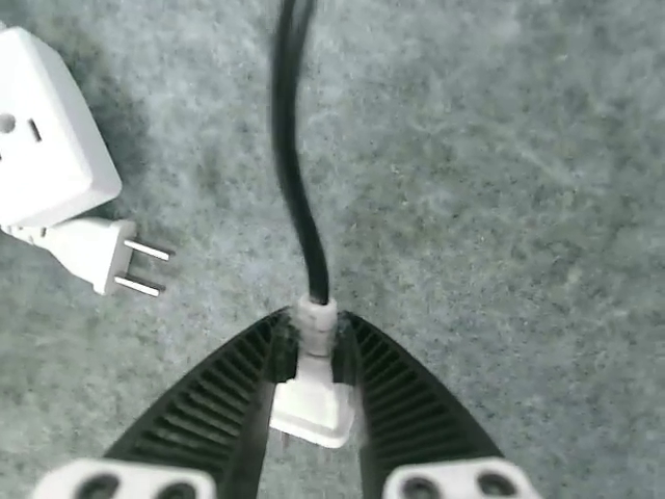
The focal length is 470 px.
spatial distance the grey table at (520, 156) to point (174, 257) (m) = 0.115
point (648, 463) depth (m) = 0.168
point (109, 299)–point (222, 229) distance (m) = 0.046
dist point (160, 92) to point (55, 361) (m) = 0.100
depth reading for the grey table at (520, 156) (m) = 0.145
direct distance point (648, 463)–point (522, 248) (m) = 0.094
